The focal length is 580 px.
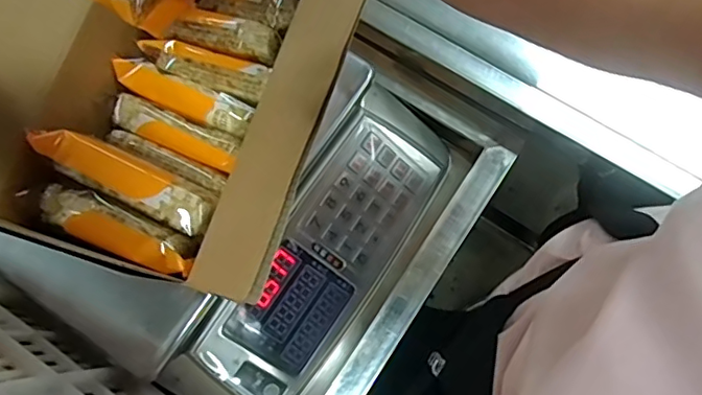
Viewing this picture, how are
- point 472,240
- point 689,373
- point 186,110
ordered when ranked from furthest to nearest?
point 472,240, point 186,110, point 689,373

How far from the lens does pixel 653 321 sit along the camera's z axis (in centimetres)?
21.0

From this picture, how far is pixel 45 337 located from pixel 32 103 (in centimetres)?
20.4

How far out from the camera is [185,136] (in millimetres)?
403

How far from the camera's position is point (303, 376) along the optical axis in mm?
529

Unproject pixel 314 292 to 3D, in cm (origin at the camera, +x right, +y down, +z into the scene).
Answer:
(-3.2, 8.5, 52.3)

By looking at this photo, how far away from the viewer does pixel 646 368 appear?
0.20 metres

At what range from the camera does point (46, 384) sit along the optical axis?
39.1 centimetres

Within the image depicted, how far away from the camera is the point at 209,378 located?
0.49m

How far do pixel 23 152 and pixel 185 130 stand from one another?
0.329 feet

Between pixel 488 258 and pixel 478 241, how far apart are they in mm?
37

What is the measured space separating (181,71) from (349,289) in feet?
0.79

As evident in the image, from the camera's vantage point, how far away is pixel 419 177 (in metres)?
0.55

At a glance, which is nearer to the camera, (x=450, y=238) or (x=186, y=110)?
(x=186, y=110)

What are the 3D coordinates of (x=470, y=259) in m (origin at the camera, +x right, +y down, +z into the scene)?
(0.220, 0.114, 1.070)

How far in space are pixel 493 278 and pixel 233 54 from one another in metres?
0.79

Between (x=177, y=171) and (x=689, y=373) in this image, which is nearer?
(x=689, y=373)

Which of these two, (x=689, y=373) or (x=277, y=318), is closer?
(x=689, y=373)

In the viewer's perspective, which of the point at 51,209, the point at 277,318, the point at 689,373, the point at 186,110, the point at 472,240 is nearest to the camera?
the point at 689,373

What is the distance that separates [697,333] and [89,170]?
329 mm

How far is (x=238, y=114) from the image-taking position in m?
0.41

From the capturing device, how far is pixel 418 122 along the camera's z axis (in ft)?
1.85

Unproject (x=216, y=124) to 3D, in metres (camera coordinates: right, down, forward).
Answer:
(-0.095, -0.051, 0.411)
